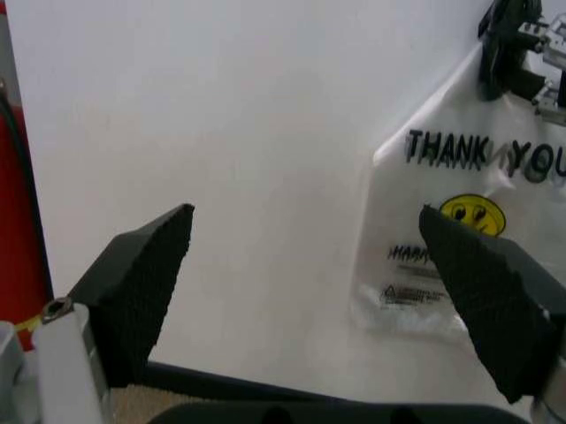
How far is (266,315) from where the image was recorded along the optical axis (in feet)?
1.820

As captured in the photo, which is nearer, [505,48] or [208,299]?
[505,48]

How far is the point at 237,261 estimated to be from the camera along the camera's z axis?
0.536m

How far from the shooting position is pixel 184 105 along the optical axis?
1.578 ft

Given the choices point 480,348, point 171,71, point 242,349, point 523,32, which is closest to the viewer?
point 480,348

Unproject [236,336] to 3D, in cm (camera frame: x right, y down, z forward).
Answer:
(-8.9, 18.7, 57.4)

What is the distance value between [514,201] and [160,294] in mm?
513

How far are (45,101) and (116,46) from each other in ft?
0.530

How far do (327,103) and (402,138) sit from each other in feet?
0.408

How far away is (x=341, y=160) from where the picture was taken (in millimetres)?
472

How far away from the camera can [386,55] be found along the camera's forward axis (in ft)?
1.407

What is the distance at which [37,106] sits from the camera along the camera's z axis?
511mm

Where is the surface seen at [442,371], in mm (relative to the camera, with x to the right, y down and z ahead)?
(306, 226, 539)

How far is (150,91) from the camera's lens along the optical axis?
48.2cm

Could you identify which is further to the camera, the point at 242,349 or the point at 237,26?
the point at 242,349

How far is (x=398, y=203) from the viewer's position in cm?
45.6

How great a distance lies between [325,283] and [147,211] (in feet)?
1.136

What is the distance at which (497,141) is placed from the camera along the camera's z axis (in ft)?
1.386

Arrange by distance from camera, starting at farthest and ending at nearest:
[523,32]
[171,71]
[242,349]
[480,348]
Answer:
[242,349] > [171,71] > [523,32] > [480,348]

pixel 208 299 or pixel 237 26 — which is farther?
pixel 208 299

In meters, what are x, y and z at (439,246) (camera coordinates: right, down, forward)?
(0.062, 0.010, 0.111)

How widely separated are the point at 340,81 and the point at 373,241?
0.670ft

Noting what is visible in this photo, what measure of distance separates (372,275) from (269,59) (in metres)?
0.321
